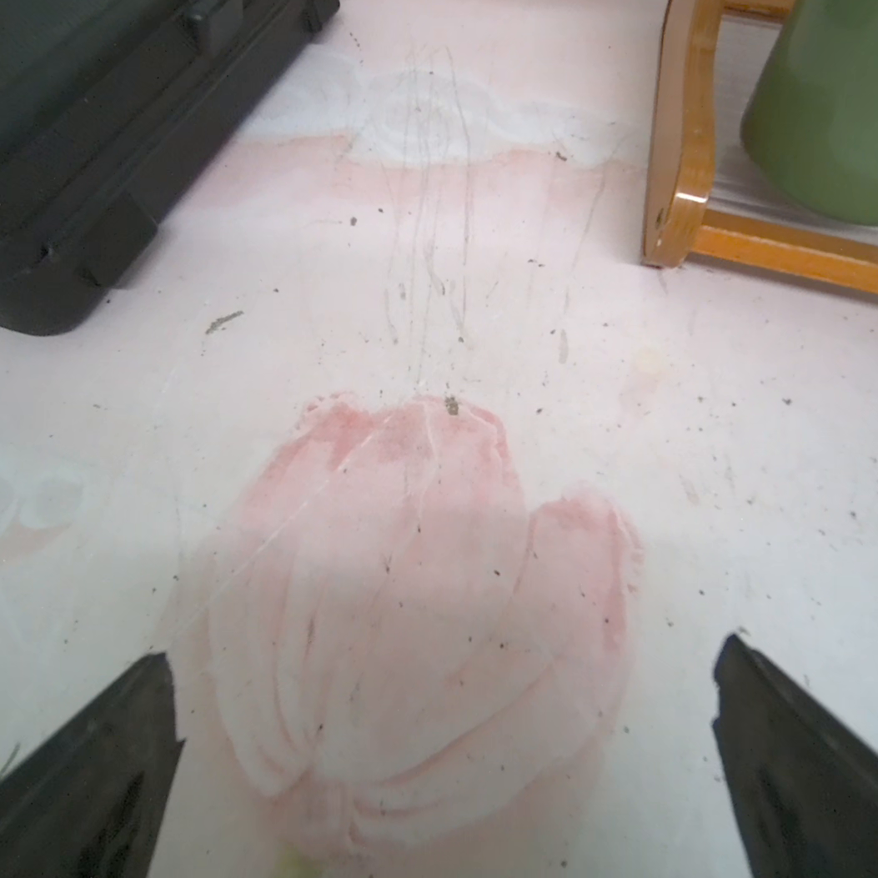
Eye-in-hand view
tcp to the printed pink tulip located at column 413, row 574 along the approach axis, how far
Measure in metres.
0.05 metres
